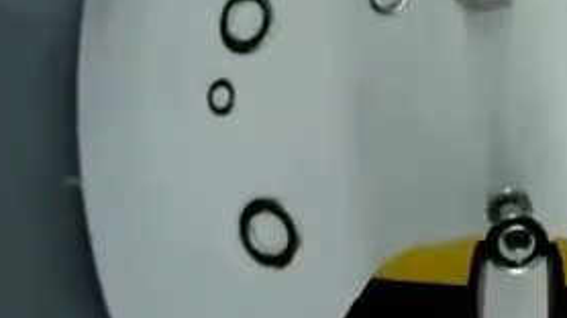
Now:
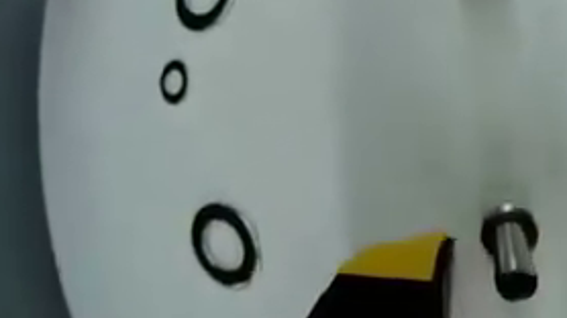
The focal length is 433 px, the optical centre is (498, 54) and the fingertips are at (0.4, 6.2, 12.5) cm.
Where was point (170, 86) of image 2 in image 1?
[217, 101]
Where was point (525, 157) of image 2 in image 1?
[519, 167]
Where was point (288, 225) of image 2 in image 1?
[327, 214]
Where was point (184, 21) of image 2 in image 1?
[228, 45]
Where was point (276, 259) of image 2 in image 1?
[313, 241]
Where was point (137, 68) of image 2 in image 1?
[185, 85]
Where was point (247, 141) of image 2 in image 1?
[290, 147]
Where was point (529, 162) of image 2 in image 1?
[523, 170]
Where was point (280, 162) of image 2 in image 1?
[319, 163]
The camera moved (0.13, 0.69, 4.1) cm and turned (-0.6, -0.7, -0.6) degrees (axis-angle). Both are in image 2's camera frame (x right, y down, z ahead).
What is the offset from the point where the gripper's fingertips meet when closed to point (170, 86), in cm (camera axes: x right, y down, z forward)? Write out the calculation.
In image 1: (217, 101)
Lens distortion: too large to triangulate
Depth: about 15.1 cm
Right of the camera: about -14.6 cm
Down from the camera: about 1.4 cm
Offset = (right, down, depth) - fingertips = (-14.6, 1.4, 15.1) - (0.4, 6.2, 12.5) = (-15.0, -4.8, 2.6) cm
Would the fingertips close on that exact spot? no
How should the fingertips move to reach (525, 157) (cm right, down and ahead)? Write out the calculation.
In image 1: (519, 167)
Lens distortion: small
Corrected for the turn = (519, 167) rotated by (0.6, 0.7, 0.6) degrees = (523, 162)
Disparity in y = 162 - 157 = 5 px, too small to triangulate
Depth: about 14.9 cm
Right of the camera = (x - centre x) * depth / focal length = (525 - 498) * 14.9 / 433 = 0.9 cm
Down from the camera = (y - centre y) * depth / focal length = (157 - 54) * 14.9 / 433 = 3.5 cm
Offset = (right, down, depth) - fingertips = (0.9, 3.5, 14.9) - (0.4, 6.2, 12.5) = (0.5, -2.7, 2.4) cm
Would the fingertips close on that exact spot? no
